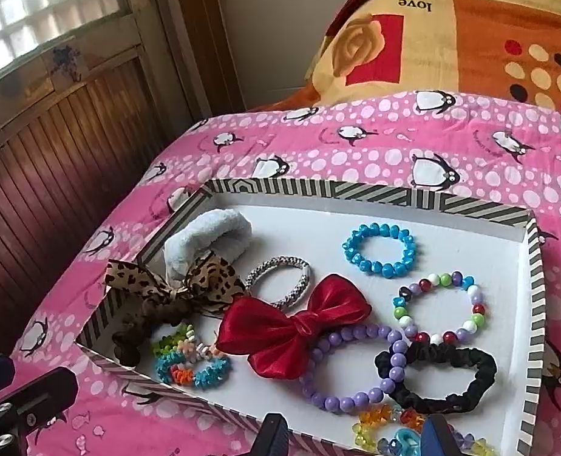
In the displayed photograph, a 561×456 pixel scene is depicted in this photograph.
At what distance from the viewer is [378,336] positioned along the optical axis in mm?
235

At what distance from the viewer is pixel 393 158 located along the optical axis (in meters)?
0.41

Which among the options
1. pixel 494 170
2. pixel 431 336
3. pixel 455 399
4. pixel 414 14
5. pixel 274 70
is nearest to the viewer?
pixel 455 399

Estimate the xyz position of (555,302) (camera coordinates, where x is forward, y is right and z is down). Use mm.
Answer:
(229, 211, 46)

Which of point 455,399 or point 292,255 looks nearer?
point 455,399

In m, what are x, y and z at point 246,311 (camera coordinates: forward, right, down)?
(0.260, -0.025, 0.058)

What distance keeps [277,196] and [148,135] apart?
18.27 inches

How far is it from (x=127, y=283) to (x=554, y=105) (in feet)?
1.86

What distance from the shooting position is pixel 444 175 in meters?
0.38

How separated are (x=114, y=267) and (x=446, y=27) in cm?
56.9

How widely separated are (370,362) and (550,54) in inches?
21.82

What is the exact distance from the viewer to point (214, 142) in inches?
22.02

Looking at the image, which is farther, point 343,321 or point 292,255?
point 292,255

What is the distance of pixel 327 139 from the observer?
0.47 metres

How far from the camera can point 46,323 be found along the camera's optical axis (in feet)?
1.17

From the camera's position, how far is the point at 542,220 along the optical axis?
0.30 metres

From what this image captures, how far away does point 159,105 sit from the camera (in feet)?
2.42

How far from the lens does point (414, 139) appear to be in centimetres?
42.3

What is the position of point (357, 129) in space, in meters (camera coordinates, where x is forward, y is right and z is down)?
(0.479, 0.096, -0.134)

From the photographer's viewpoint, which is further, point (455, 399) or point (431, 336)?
point (431, 336)

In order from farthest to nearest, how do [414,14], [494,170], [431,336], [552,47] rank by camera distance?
[414,14] → [552,47] → [494,170] → [431,336]

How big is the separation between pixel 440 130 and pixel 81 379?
47.2cm

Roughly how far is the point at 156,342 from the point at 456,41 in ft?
1.87
